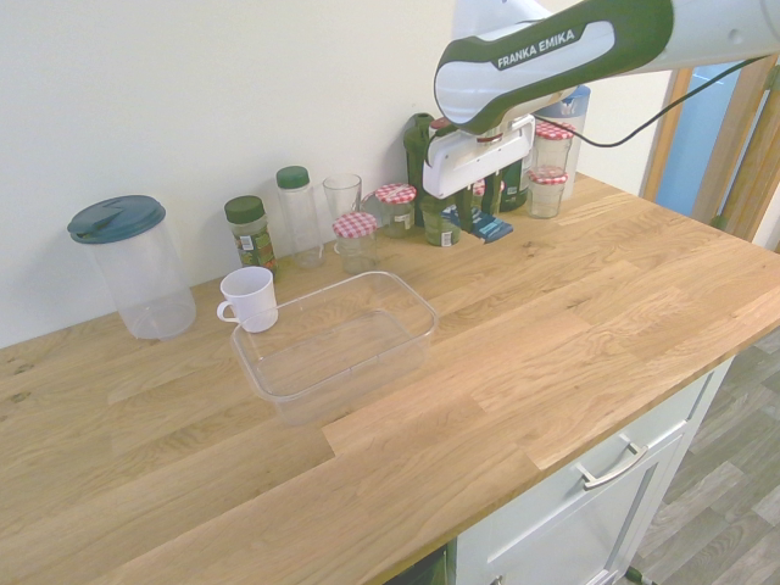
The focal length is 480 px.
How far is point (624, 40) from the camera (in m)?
0.367
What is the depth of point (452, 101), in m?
0.511
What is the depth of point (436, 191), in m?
0.675
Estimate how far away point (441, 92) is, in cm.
51.9
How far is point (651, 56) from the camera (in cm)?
36.9
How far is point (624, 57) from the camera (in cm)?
37.4
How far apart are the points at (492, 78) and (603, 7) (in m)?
0.119
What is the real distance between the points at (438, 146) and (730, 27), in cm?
35.7
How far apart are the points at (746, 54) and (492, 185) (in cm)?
40.7
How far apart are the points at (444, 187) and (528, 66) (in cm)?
25.3
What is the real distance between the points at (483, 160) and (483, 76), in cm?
22.7
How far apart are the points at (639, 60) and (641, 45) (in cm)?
1.3
